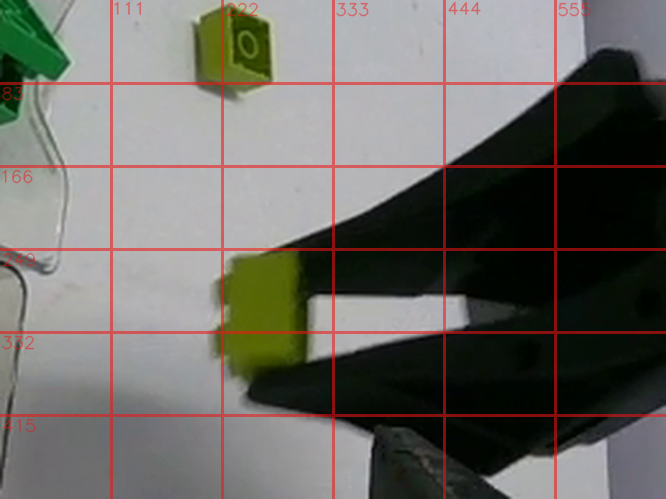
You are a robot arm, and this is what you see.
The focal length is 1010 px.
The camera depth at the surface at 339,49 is 60 centimetres.
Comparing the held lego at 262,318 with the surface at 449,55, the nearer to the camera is the held lego at 262,318.
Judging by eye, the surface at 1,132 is 38 centimetres from the camera.
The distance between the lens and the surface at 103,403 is 41 centimetres.
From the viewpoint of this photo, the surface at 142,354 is 43 centimetres away.
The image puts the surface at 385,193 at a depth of 62 centimetres.
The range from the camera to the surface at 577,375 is 25 centimetres.
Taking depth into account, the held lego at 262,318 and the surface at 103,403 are 15 centimetres apart.
